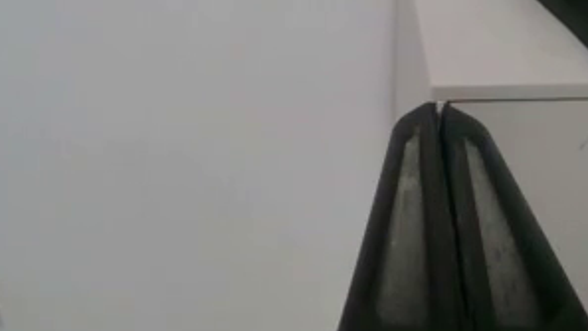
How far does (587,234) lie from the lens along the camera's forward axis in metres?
0.414

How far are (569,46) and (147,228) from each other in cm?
58.4

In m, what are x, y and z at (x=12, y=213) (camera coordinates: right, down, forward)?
(-0.328, 0.056, 0.810)

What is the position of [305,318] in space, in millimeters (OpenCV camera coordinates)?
(18, 215, 918)

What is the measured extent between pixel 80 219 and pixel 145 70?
0.760ft

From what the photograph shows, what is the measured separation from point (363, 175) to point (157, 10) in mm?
284

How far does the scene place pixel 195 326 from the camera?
0.933 meters

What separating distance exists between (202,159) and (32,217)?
0.227 m

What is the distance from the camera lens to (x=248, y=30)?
0.649 m

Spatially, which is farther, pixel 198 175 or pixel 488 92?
pixel 198 175

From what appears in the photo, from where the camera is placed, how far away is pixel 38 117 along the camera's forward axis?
724 millimetres

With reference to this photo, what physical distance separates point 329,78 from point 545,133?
341mm

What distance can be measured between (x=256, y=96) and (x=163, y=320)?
395 mm

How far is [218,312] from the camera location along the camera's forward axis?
91.3 centimetres

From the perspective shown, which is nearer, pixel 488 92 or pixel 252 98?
pixel 488 92

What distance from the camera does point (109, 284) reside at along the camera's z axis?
2.900 feet

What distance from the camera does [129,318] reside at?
92.4 centimetres

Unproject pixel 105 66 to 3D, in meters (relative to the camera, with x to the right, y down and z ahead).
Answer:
(-0.188, -0.101, 0.681)

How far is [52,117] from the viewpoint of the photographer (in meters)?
0.723

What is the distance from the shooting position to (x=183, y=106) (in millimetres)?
706
